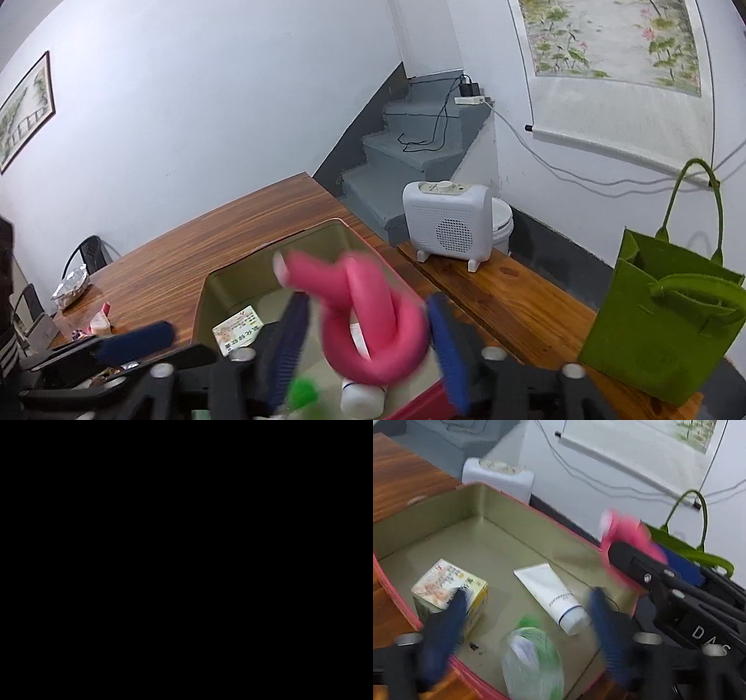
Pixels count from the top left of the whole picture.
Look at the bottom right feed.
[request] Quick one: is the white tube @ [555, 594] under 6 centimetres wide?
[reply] Yes.
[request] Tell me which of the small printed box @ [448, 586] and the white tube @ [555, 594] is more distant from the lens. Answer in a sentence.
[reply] For the small printed box @ [448, 586] versus the white tube @ [555, 594], the deeper object is the white tube.
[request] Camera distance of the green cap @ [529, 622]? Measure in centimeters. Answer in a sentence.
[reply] The camera is separated from the green cap @ [529, 622] by 21.5 centimetres.
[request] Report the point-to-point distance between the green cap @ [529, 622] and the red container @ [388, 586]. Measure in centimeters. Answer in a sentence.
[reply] The red container @ [388, 586] lies at a distance from the green cap @ [529, 622] of about 13.1 centimetres.
